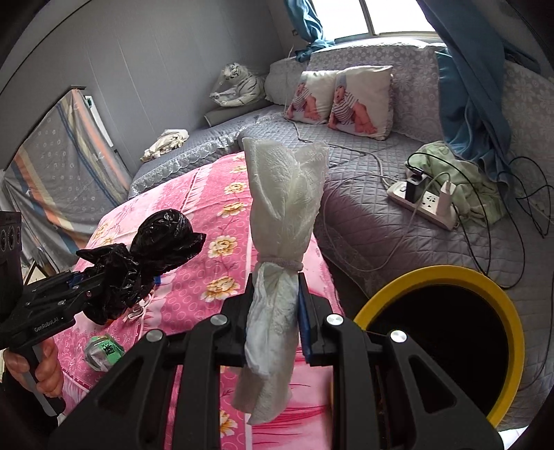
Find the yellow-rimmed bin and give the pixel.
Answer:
[485,280]

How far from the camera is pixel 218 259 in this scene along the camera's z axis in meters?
0.306

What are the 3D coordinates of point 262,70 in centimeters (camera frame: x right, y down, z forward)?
(-16.4, -182.7, 203.7)

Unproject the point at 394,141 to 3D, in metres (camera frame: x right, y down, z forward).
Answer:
(0.513, -0.365, 0.776)

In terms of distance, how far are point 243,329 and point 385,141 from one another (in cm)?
95.3

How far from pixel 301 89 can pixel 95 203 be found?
2.172m

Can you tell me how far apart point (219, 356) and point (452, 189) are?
502mm

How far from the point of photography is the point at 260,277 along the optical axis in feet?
0.320

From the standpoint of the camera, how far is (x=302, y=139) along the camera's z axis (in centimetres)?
95.0

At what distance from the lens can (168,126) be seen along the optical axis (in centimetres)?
201.2

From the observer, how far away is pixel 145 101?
68.16 inches

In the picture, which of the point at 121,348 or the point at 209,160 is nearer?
the point at 121,348

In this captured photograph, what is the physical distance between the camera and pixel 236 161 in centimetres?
56.1

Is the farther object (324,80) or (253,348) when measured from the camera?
(324,80)

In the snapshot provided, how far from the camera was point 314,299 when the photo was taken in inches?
3.62

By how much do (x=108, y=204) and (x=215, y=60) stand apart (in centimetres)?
193.2

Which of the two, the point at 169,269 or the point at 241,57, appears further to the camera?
the point at 241,57

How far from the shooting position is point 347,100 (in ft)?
2.876
